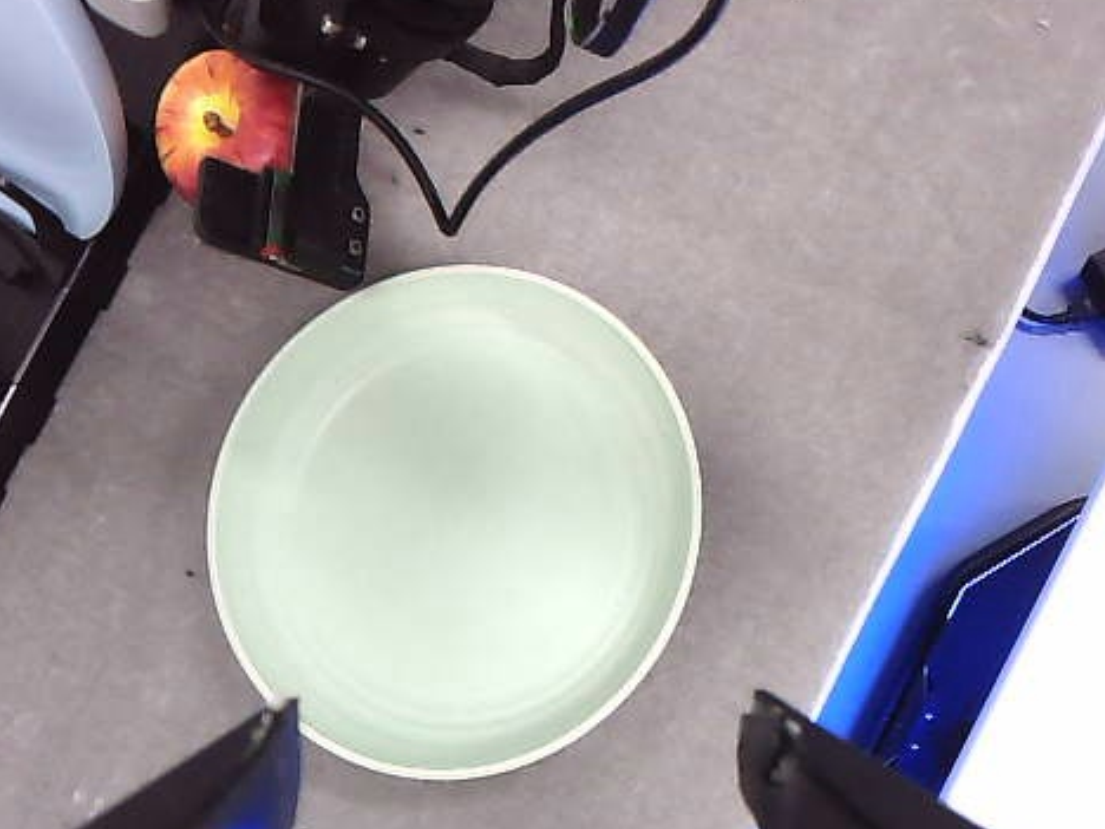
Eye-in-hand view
| depth to the plate at pixel column 454, row 513 (centimetres) | 43.3 |
| estimated depth of the apple (centimetres) | 41.6 |
| the plate at pixel column 454, row 513 - width (centimetres) | 19.8 |
